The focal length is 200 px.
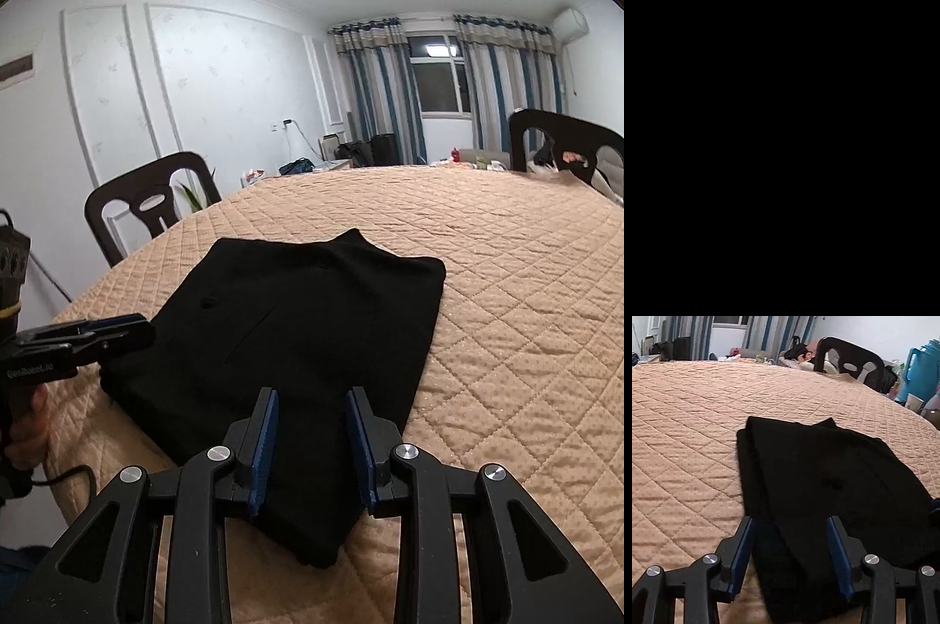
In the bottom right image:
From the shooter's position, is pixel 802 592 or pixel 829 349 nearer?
pixel 802 592

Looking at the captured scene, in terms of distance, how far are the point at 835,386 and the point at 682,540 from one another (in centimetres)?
62.0

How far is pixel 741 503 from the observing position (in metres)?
0.157

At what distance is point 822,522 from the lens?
13.2 cm

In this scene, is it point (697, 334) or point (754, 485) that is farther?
point (697, 334)

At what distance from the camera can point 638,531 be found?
10.9 cm

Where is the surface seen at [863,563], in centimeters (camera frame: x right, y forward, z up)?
(3.3, 7.3, -4.0)

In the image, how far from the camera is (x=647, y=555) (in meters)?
0.100

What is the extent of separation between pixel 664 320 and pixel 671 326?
222 mm

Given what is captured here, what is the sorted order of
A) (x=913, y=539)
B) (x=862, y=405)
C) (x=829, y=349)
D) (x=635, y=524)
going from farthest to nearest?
(x=829, y=349) > (x=862, y=405) > (x=913, y=539) > (x=635, y=524)

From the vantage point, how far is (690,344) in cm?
309.9

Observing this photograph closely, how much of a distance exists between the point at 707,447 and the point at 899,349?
299.1 centimetres

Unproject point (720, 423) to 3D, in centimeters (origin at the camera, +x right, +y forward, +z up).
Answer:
(-8.7, 24.8, 6.1)

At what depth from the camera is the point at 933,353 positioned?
550mm

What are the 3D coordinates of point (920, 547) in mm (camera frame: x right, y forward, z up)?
(114, 131, -66)

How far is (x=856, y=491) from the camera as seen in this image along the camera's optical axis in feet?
0.529

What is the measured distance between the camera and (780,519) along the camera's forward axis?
128mm

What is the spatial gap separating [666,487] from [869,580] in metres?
0.163

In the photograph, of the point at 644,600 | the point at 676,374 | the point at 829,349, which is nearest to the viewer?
the point at 644,600

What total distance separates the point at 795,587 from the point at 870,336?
3462 millimetres

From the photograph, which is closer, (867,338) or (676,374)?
(676,374)

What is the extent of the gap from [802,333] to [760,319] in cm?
101.0

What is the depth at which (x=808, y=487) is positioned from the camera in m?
0.151
